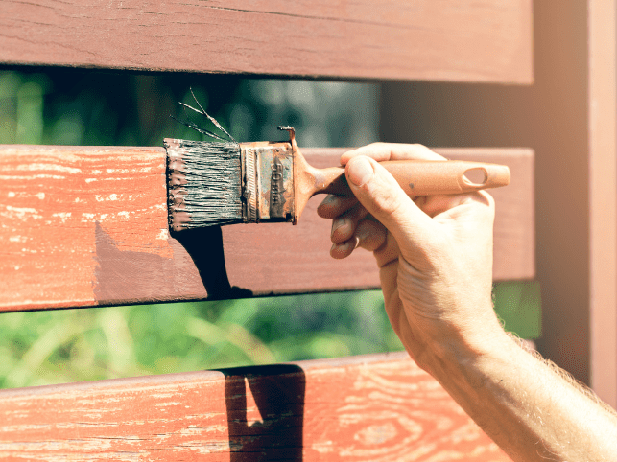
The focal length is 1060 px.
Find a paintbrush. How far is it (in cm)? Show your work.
Position in the image: (282, 180)
Edges: (170, 180), (507, 177)
Size in the image = sqrt((507 - 170)**2 + (180 - 177)**2) = 337 px
Real size ~ 22.0 cm
Depth = focal length * real size / size in the image = 1060 * 22.0 / 337 = 69.2 cm
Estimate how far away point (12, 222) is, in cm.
67.3
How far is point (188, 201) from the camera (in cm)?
69.5
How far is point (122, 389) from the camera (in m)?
0.71
